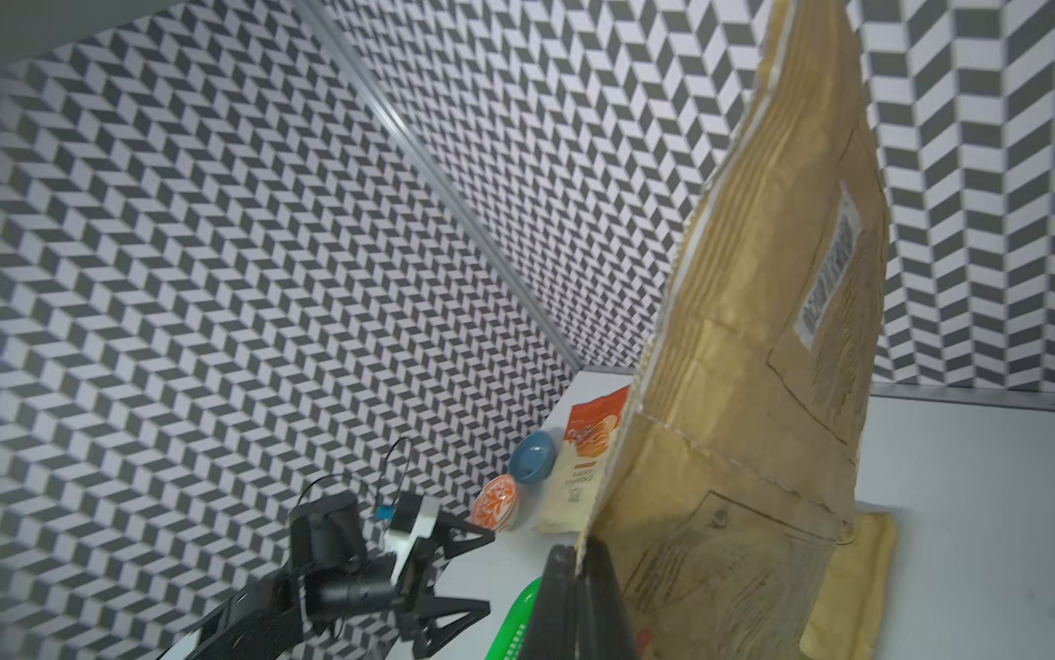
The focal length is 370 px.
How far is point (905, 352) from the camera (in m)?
0.437
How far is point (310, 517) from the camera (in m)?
0.414
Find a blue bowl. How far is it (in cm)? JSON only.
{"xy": [533, 459], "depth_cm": 77.7}
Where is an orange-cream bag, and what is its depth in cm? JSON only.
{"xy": [573, 482], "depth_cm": 66.8}
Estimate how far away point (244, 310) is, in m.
0.614
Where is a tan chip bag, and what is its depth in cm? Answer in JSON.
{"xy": [723, 510], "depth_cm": 10.1}
